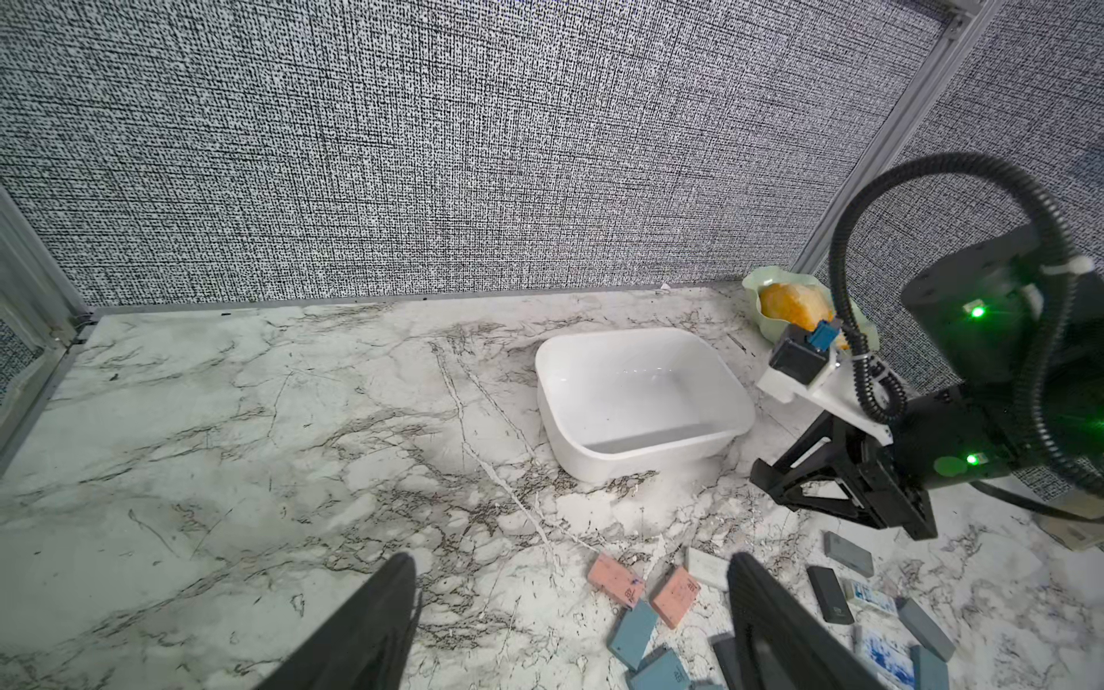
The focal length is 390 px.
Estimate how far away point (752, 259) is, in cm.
80.4
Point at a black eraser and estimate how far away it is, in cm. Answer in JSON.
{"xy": [822, 576], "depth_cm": 37.5}
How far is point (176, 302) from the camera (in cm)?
46.5
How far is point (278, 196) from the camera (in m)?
0.44
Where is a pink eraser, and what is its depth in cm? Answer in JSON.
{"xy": [611, 576], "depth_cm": 33.6}
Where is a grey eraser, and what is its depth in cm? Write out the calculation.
Pixel: (845, 552)
Opposite edges: (824, 541), (873, 567)
Size in the image = √((873 - 824)² + (567 - 541)²) = 55 px
Actual size ≈ 5.5 cm
Distance from the camera = focal length · actual size / size in the image = 390 · 5.5 / 55 = 39.0 cm
